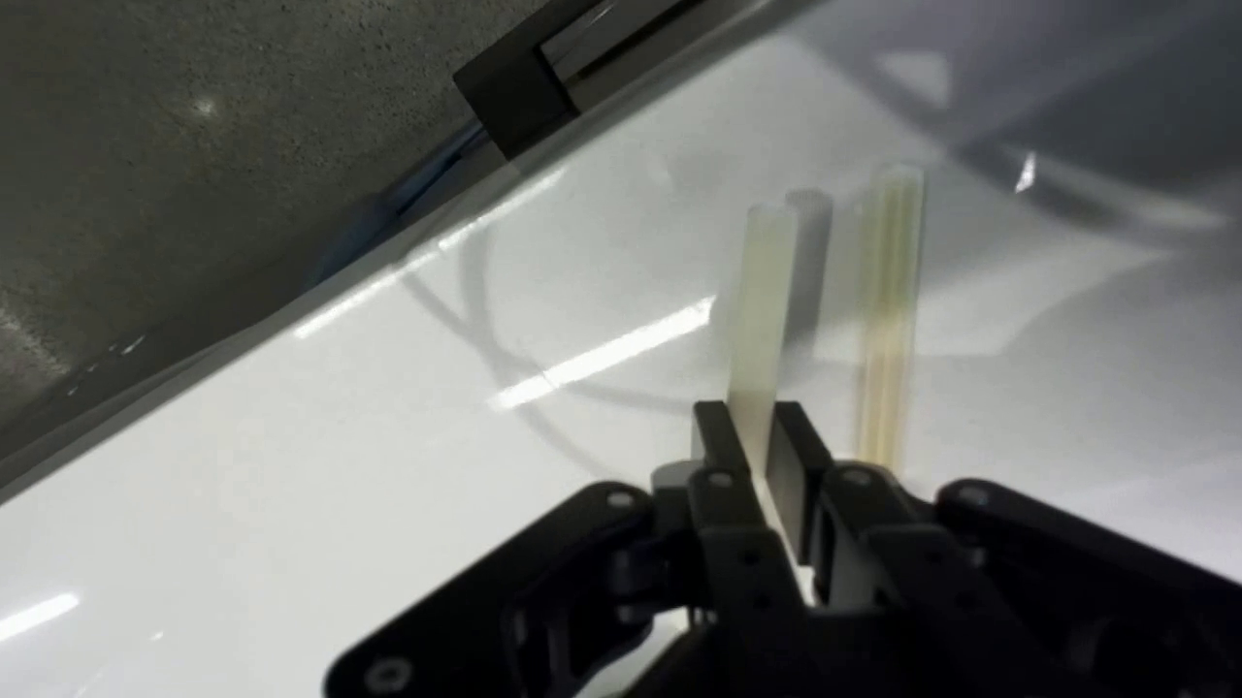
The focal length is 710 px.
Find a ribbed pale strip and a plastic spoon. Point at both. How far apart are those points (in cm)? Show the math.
Ribbed pale strip: pixel (889, 319), depth ≈ 16.7 cm
Plastic spoon: pixel (765, 300), depth ≈ 16.7 cm
Gap in the image plane ≈ 2.9 cm
Depth gap = 16.7 − 16.7 = 0.0 cm
Total distance = √(gap in the image plane² + depth gap²) = √(2.9² + 0.0²) = 2.9 cm
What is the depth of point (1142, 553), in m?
0.10
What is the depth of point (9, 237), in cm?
143.8
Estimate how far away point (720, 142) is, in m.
0.15
